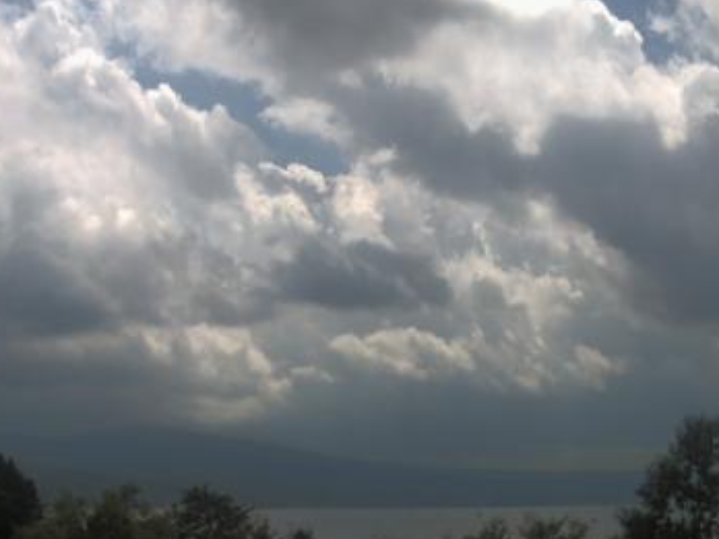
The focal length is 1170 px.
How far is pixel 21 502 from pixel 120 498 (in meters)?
35.3

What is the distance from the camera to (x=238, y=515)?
28.2m

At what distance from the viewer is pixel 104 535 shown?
2522 cm

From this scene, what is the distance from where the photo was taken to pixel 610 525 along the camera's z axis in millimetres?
28314

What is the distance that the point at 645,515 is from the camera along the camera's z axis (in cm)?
2618

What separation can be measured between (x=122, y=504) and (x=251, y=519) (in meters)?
3.40

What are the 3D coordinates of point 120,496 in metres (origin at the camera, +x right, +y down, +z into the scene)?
(-5.31, 5.10, 26.63)

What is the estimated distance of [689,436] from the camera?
25537mm

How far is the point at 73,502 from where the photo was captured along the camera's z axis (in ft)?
89.2

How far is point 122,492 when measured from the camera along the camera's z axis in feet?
88.7

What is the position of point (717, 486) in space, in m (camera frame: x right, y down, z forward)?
(8.05, 4.88, 25.61)

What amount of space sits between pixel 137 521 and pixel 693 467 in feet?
41.3

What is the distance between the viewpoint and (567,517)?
2766 centimetres

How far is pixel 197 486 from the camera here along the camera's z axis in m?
30.1

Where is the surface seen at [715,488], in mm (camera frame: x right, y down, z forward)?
(8003, 4930, 25613)
